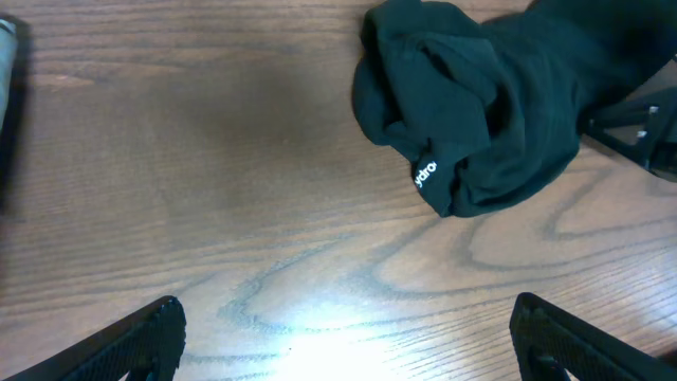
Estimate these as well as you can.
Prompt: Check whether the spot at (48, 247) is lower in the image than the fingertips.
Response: no

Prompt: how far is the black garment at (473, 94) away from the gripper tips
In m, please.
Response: 0.21 meters

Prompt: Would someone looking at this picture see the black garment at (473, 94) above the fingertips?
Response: yes

